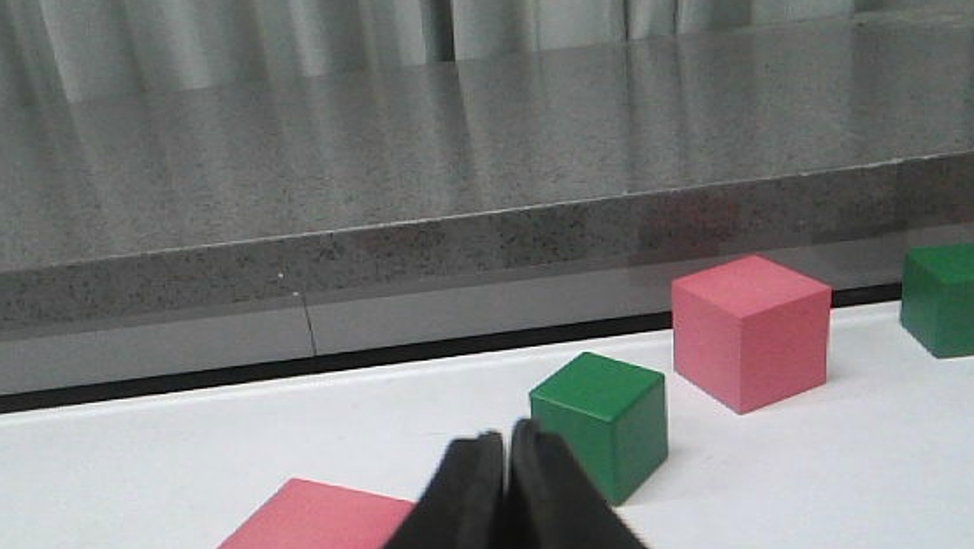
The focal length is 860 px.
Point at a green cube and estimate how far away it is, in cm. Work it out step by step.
Position in the image: (603, 419)
Edges: (568, 363), (660, 464)
Size in the image = √((660 − 568)² + (464 − 363)²) = 137 px
Physical size ≈ 6.7 cm
Depth = focal length × physical size / size in the image = 860 × 6.7 / 137 = 42.1 cm
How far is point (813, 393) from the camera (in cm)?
48.2
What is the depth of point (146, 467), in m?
0.485
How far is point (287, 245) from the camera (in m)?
0.522
